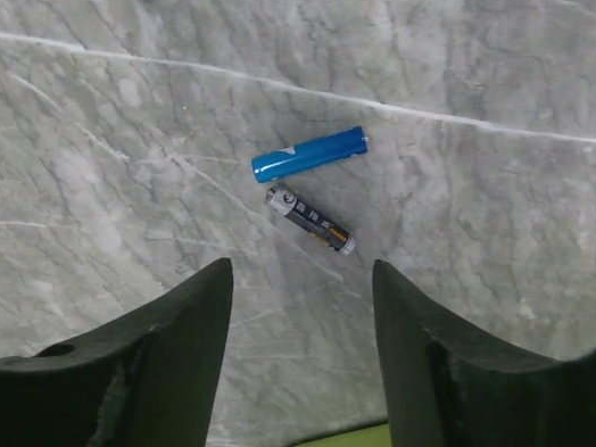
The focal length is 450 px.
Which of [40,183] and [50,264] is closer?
[40,183]

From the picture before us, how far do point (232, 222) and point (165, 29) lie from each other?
0.078m

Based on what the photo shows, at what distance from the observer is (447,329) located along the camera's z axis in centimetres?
8.7

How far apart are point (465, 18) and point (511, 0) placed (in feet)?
0.050

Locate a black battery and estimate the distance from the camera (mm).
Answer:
[309,218], 181 mm

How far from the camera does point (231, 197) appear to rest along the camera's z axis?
0.600ft

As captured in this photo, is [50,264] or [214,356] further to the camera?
[50,264]

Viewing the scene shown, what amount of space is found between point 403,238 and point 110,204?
0.406ft

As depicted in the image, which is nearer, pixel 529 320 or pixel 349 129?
pixel 349 129

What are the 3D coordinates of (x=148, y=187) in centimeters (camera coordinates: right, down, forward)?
(-5.9, -1.4, 18.0)

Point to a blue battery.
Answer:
[309,151]

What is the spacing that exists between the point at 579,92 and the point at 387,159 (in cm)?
7.4

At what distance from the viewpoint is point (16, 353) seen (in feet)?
0.767

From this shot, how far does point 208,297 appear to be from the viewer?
0.118 metres

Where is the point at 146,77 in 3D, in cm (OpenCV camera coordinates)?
(-5.2, -5.0, 15.5)

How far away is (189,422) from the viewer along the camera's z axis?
0.102 meters

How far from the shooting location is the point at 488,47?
0.493 ft

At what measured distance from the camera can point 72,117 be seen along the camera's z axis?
0.163 m

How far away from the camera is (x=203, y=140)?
169mm
